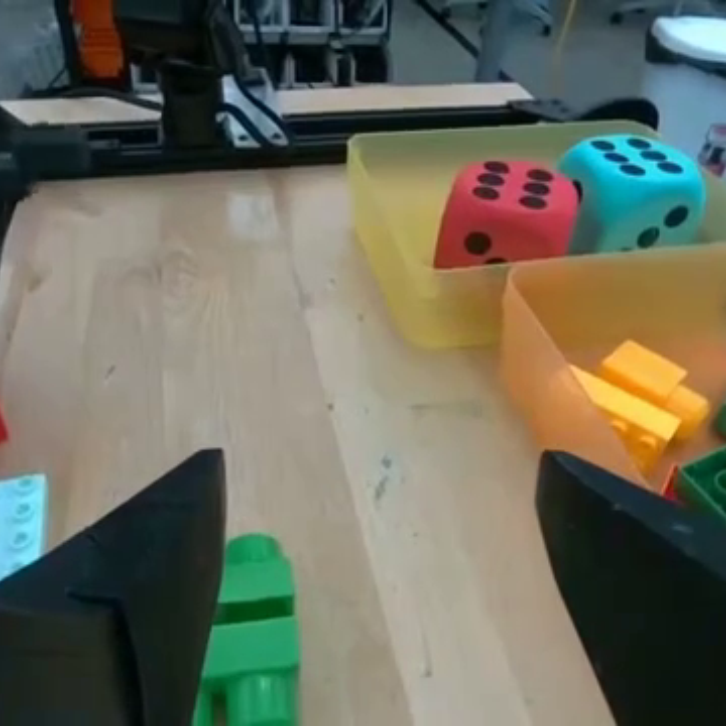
1. If the robot exchanged the positions of the red die at (513, 198) and the cyan die at (638, 180), would the red die at (513, 198) appear on the left or right of the cyan die at (638, 180)?
(a) left
(b) right
b
2. To grab the cyan die at (638, 180) from the side while staying clear of the red die at (513, 198), approach from its right or left side, camera's view?
(a) left
(b) right
b
